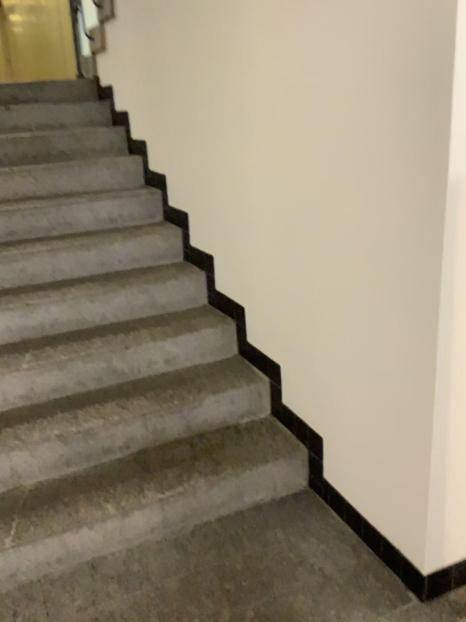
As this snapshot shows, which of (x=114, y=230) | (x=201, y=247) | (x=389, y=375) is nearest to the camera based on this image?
(x=389, y=375)

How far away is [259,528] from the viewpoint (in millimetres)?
2133

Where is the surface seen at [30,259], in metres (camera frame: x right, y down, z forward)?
(-0.97, -0.25, 2.90)

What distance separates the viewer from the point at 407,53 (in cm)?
145

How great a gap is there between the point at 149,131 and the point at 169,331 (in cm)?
126

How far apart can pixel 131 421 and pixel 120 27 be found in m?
2.37

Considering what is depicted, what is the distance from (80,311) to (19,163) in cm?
126

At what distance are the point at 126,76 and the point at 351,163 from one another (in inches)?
87.7

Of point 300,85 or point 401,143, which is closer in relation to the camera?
point 401,143

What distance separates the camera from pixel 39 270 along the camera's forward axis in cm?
285

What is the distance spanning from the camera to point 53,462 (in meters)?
2.18

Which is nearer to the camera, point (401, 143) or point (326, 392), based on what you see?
point (401, 143)

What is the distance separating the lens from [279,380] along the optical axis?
8.04 ft

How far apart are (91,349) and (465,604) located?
1.63 meters

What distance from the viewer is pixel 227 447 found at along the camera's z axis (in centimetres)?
237

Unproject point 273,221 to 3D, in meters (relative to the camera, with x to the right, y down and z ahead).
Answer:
(0.15, -0.33, 2.22)

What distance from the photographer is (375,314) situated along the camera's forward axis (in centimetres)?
177

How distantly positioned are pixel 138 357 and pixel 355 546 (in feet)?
3.68

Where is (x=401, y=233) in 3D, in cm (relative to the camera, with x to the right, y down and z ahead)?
(43, -20, 159)

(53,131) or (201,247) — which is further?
(53,131)

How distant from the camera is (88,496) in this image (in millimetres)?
2091

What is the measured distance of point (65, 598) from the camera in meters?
1.86

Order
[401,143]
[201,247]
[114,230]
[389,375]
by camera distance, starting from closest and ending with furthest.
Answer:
[401,143] → [389,375] → [201,247] → [114,230]
